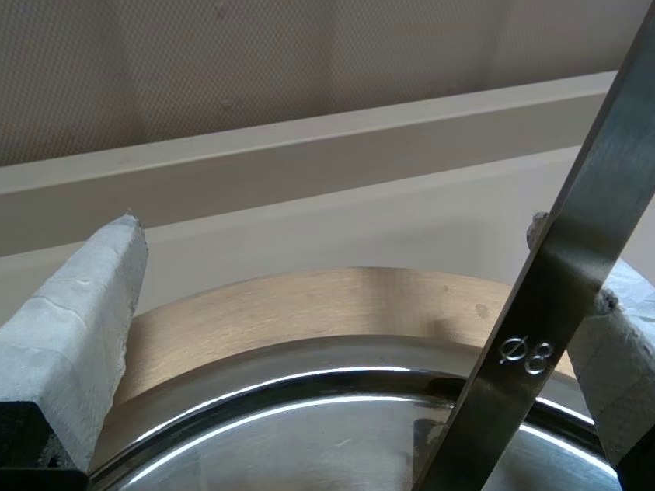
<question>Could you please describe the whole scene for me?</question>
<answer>Two pale, wrapped gripper fingers reach in from the left and right, with a polished round metal object and a light wooden surface between them. A flat, engraved metal bar runs diagonally from the bottom up to the top right, in front of the right finger. Behind them are plain beige ledge-like bands and a greyish-brown textured surface at the top.</answer>
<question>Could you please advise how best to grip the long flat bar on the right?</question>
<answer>Pinch it across its narrow edges.</answer>
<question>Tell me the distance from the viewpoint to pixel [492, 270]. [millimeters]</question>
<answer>187 mm</answer>
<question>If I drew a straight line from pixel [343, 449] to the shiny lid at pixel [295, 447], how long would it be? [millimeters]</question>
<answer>13 mm</answer>
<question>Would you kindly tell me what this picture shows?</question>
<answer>A shiny round metal piece rests in front of a pale wooden surface with a curved edge, with a flat metal bar marked "Ø8" slanting across it and a gripper's white-covered fingers on either side.</answer>
